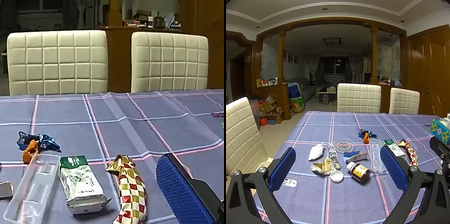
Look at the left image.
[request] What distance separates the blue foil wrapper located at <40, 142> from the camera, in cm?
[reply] About 46.3 cm
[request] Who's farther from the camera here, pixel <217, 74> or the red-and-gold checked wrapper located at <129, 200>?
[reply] Pixel <217, 74>
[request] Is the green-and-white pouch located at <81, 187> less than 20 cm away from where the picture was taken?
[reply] No
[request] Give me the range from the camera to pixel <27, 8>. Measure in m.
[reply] About 4.551 m
